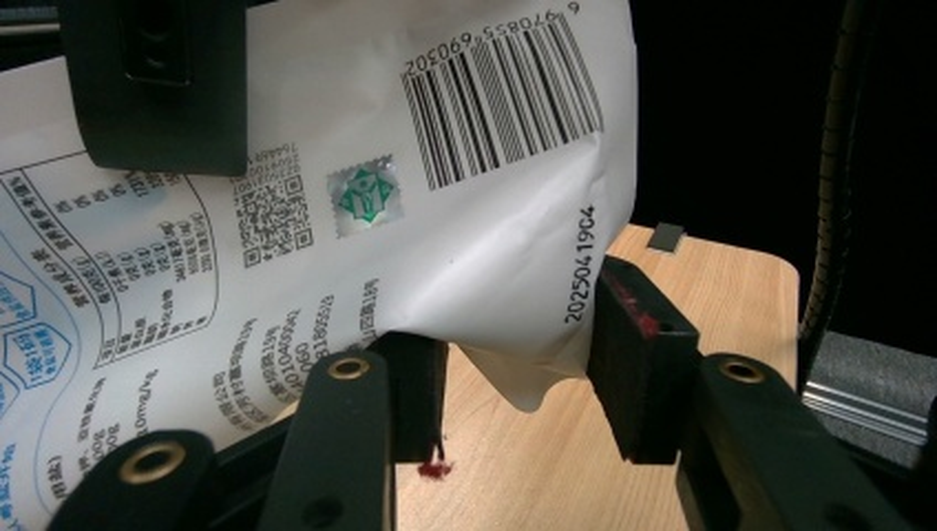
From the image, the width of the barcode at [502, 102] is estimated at 1.9 centimetres.
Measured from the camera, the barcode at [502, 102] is 7.6 centimetres away.
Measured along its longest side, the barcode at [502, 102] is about 2.9 centimetres.
